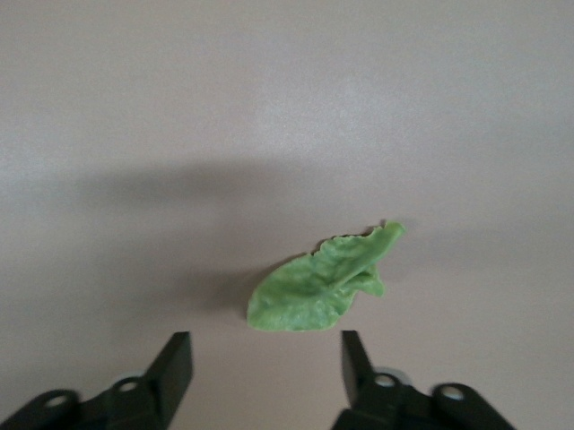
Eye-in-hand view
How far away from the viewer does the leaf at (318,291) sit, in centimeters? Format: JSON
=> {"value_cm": 28.5}
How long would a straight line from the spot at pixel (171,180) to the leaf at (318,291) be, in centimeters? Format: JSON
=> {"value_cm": 14.8}
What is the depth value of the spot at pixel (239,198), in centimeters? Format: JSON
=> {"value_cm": 27.7}
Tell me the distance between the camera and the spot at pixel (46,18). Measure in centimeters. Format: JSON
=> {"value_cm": 24.8}
